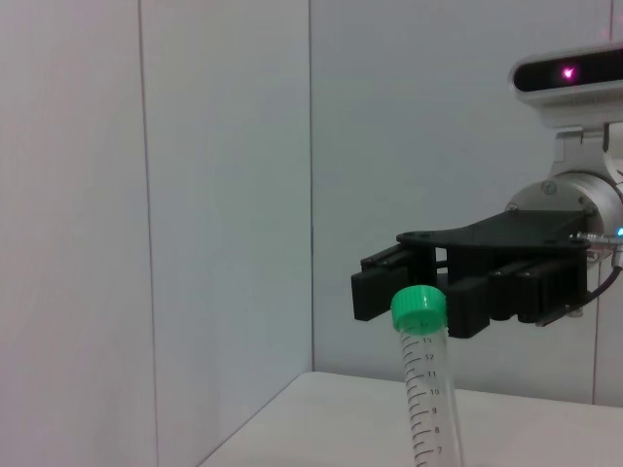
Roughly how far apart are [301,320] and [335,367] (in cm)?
10.2

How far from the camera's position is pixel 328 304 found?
35.43 inches

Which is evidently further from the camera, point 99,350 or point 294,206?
point 294,206

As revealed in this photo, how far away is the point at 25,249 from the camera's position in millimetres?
396

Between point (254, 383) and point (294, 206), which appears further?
point (294, 206)

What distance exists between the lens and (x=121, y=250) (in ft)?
1.593

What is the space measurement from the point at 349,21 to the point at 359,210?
0.873 feet

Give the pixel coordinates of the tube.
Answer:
[428,390]

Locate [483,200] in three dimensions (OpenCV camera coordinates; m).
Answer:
(0.241, -0.048, 0.809)

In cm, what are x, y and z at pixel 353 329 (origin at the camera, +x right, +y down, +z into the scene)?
(7.3, 14.0, 89.1)

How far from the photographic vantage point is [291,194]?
80.8cm

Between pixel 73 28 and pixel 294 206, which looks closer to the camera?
pixel 73 28

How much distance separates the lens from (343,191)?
871mm

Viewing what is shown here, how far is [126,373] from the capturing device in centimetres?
50.0

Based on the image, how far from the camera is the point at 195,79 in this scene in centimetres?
57.6

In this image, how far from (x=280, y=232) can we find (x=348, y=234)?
0.450ft

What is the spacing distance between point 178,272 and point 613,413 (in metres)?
0.568

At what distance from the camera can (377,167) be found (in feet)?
2.791
